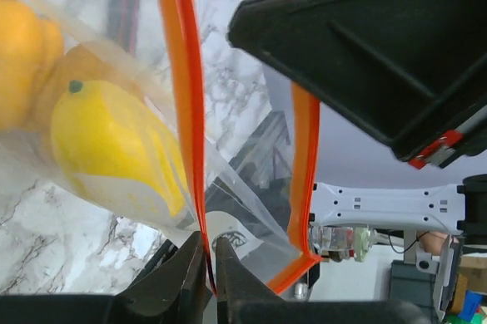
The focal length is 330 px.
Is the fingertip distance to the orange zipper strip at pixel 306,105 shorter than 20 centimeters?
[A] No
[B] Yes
B
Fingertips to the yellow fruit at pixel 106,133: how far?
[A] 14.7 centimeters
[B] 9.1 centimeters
B
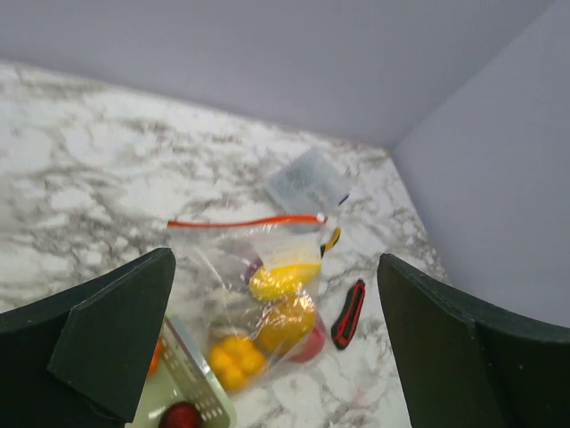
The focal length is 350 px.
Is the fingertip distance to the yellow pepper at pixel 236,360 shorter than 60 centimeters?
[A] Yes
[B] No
A
